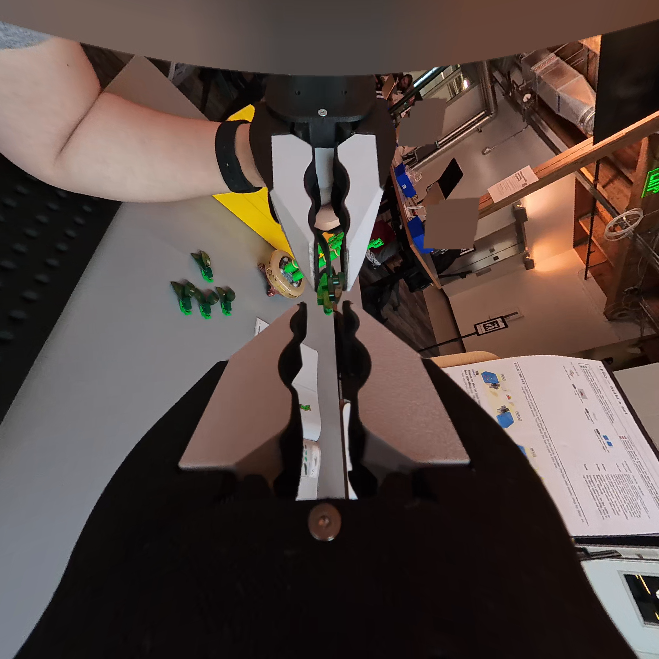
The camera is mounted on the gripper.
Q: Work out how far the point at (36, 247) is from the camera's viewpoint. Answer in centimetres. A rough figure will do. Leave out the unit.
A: 27
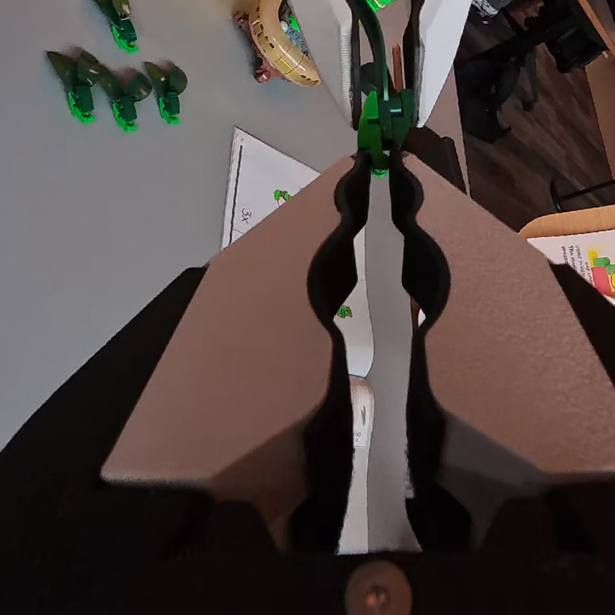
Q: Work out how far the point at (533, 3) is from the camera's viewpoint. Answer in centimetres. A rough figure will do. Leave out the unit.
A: 337
